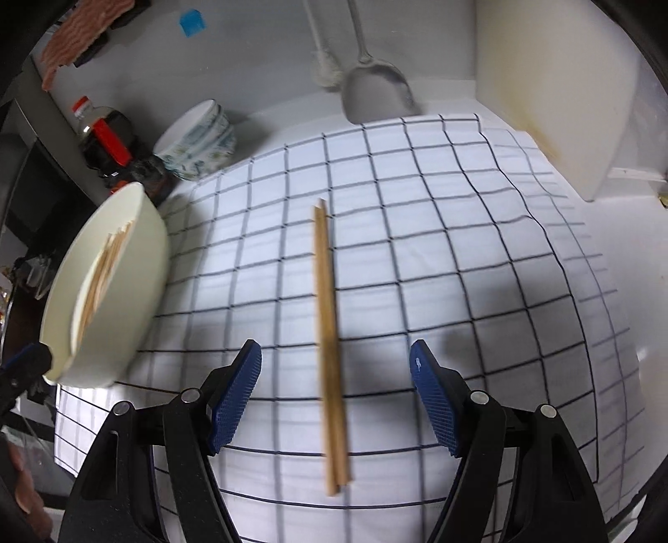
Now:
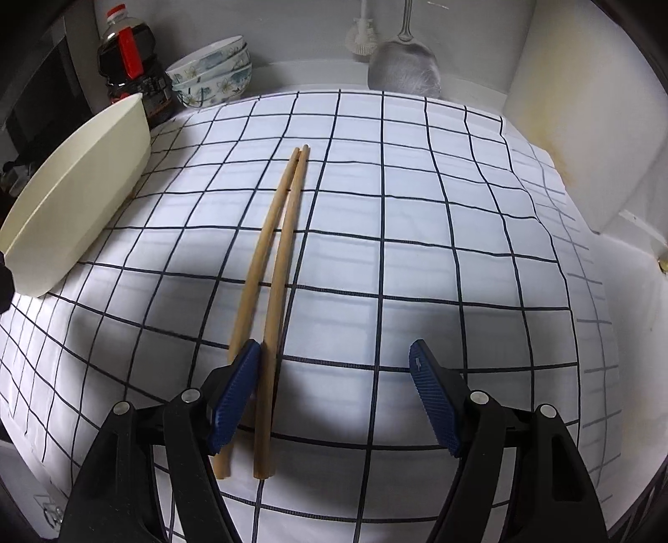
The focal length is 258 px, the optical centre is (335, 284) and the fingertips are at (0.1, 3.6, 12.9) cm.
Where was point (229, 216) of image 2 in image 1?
[268, 290]
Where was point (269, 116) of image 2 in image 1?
[268, 178]
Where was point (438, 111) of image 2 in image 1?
[417, 129]
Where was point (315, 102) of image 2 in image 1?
[304, 153]
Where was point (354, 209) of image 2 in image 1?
[369, 259]
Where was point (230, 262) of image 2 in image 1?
[283, 331]
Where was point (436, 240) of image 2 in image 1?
[442, 269]
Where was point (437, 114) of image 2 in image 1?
[418, 132]
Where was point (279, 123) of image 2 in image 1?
[279, 183]
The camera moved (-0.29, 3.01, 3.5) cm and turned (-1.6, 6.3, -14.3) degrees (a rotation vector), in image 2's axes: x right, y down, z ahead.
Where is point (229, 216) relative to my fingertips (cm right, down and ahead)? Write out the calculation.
Same point in image 1: (268, 290)
Lens distortion: too large to triangulate
Depth by eye ≈ 16.7 cm
Right of the camera ≈ -7.5 cm
Down from the camera ≈ -4.9 cm
From the fingertips = (right, down, depth) - fingertips = (-7.5, -4.9, 16.7) - (0.1, 3.6, 12.9) = (-7.6, -8.5, 3.8) cm
Between the fingers? no
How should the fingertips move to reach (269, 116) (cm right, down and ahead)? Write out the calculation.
Same point in image 1: (268, 178)
Lens distortion: too large to triangulate
Depth by eye ≈ 22.5 cm
Right of the camera ≈ -7.0 cm
Down from the camera ≈ -17.9 cm
From the fingertips = (right, down, depth) - fingertips = (-7.0, -17.9, 22.5) - (0.1, 3.6, 12.9) = (-7.1, -21.5, 9.6) cm
Between the fingers? no
